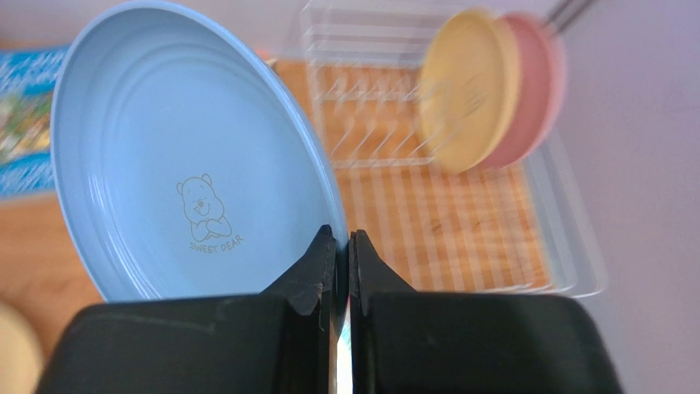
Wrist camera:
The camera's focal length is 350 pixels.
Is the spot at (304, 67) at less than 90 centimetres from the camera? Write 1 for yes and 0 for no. 1
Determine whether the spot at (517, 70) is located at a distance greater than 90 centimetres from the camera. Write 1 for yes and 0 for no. 0
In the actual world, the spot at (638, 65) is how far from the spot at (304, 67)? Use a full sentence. The distance from the spot at (638, 65) to the spot at (304, 67) is 44.4 centimetres.
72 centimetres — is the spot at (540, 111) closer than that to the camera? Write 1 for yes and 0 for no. 1
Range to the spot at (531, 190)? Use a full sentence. The z-distance from the camera to the spot at (531, 190) is 55.3 centimetres.
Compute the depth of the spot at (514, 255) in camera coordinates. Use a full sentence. The range from the camera to the spot at (514, 255) is 51.0 centimetres.
